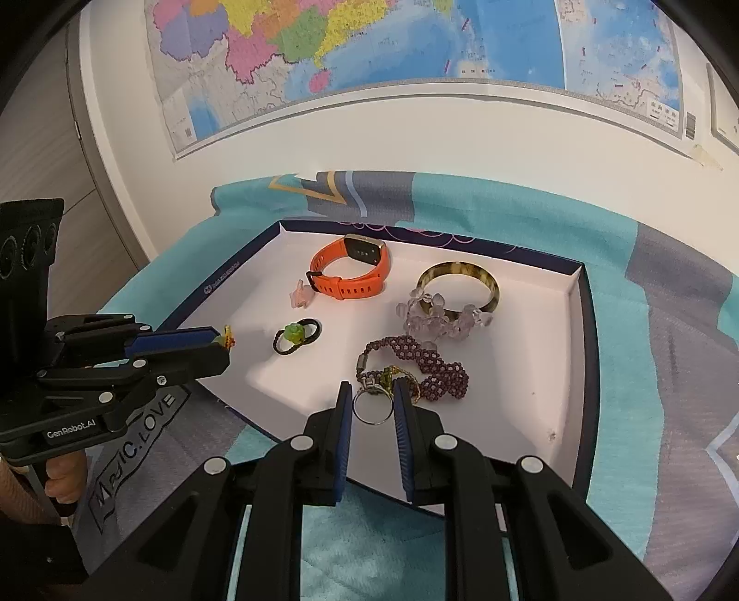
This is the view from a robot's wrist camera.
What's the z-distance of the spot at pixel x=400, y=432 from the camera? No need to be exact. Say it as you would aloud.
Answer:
Four inches
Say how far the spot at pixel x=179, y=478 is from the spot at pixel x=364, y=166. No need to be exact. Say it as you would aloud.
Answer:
Fifteen inches
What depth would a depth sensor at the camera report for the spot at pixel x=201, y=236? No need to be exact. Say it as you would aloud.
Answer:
Sixteen inches
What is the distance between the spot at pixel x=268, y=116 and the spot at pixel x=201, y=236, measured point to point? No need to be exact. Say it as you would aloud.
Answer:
Nine inches
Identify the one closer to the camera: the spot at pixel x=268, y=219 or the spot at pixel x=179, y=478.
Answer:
The spot at pixel x=179, y=478
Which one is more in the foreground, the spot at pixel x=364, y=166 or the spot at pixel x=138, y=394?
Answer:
The spot at pixel x=138, y=394
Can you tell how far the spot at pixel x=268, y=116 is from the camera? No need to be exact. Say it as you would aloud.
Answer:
Thirteen inches
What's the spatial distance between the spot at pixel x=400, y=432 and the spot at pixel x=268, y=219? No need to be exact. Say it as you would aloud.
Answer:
Fifteen inches
